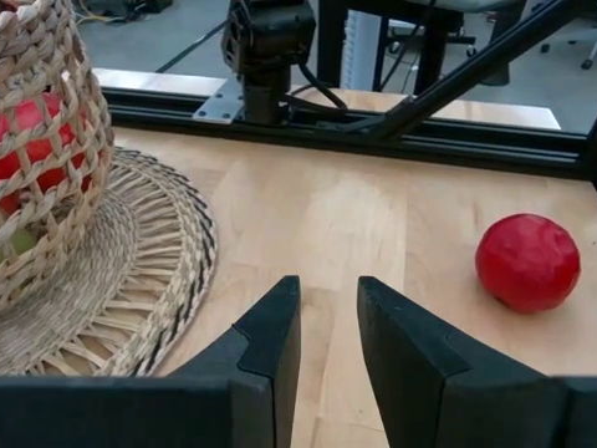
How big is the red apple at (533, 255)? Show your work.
True size ≈ 6.3 cm
Endpoints: (500, 299), (557, 224)
Apparent size = sqrt((557 - 500)^2 + (299 - 224)^2) = 94 px
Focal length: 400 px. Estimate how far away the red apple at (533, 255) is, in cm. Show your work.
Distance from the camera = focal length * true size / apparent size = 400 * 6.3 / 94 = 26.8 cm
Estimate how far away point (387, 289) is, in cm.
9.3
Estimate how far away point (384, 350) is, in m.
0.081
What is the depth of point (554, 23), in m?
0.338
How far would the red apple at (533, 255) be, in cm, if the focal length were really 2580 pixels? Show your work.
Distance from the camera = focal length * true size / apparent size = 2580 * 6.3 / 94 = 172.9 cm
